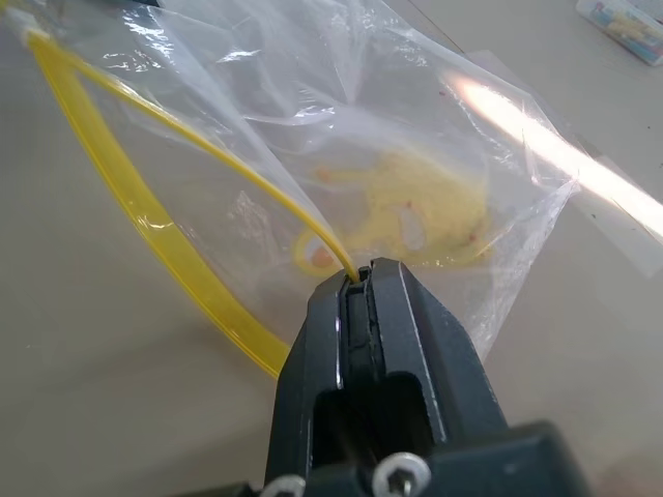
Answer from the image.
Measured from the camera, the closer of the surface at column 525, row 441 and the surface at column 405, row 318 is the surface at column 525, row 441.
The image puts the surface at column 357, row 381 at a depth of 0.064 meters.
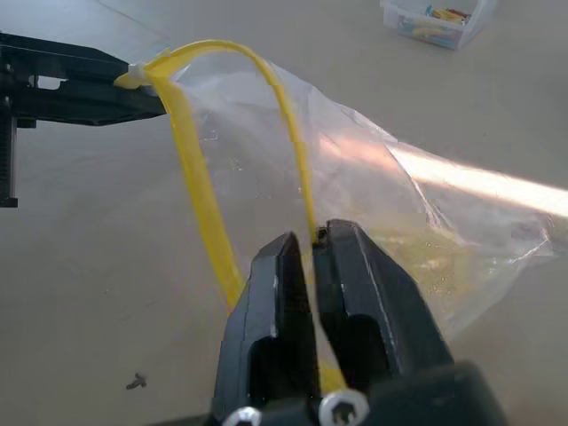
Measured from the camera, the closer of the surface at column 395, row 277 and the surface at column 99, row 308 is the surface at column 395, row 277.
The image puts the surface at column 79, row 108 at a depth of 0.160 meters.
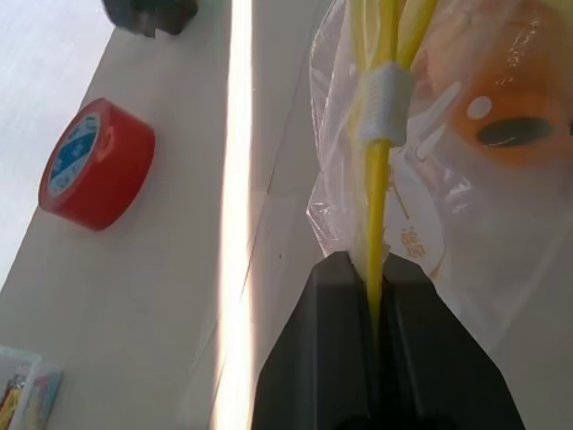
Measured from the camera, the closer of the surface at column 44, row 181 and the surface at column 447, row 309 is the surface at column 447, row 309.
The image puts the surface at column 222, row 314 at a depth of 0.311 meters.
